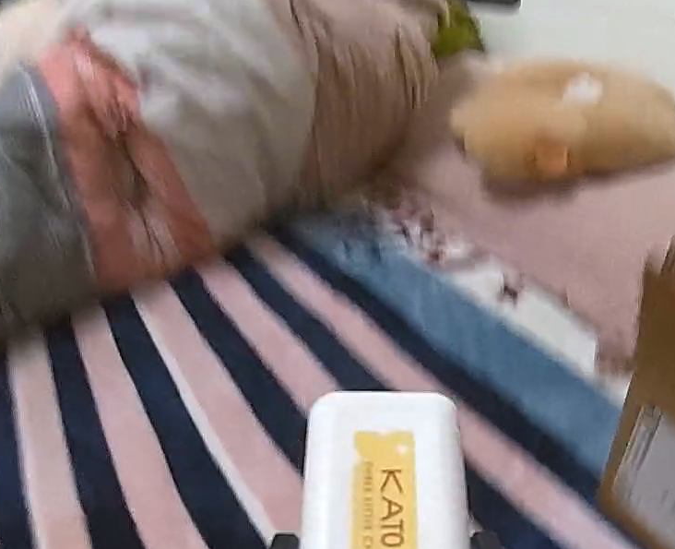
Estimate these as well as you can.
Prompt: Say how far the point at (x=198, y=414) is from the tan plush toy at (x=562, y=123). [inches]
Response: Approx. 17.1 inches.

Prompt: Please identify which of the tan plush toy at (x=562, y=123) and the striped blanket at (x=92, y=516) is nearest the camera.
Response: The striped blanket.

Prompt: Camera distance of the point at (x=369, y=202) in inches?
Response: Approx. 28.2 inches.

